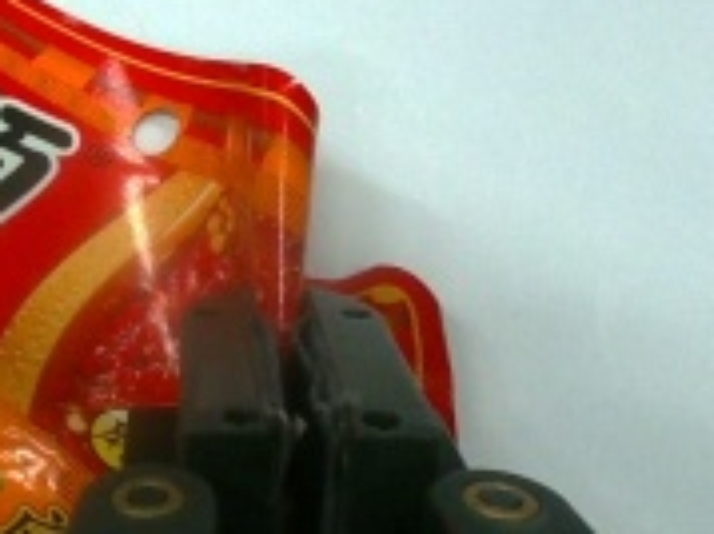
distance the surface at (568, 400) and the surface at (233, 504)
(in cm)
6.1 cm
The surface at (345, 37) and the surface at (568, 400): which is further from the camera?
the surface at (345, 37)
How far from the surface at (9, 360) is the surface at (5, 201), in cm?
2.1 cm
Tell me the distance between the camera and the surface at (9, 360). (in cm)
9.1 cm
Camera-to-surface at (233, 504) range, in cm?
7.6 cm
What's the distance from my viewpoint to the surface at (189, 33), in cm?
14.3 cm
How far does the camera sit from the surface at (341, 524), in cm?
7.6 cm
